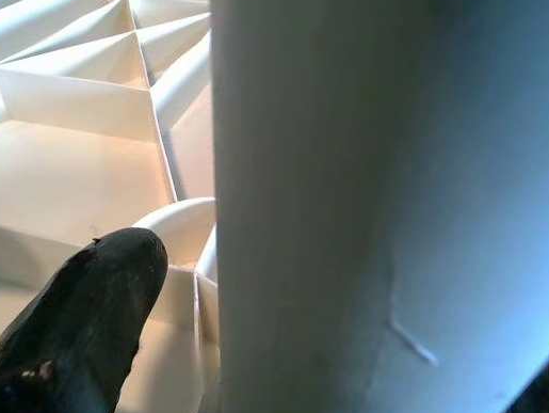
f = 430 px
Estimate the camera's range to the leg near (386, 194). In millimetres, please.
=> 44
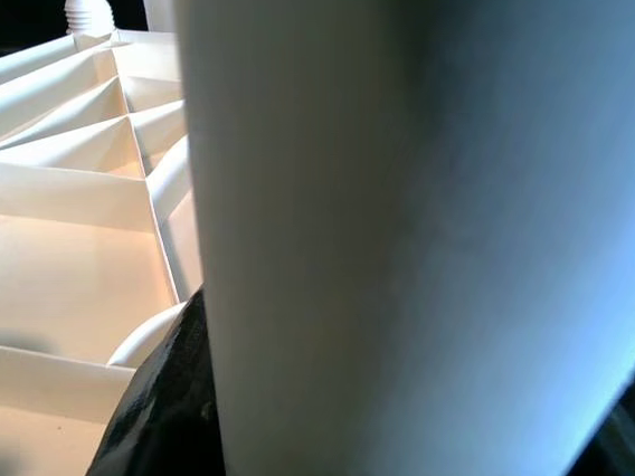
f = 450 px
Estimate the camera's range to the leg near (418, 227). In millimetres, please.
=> 44
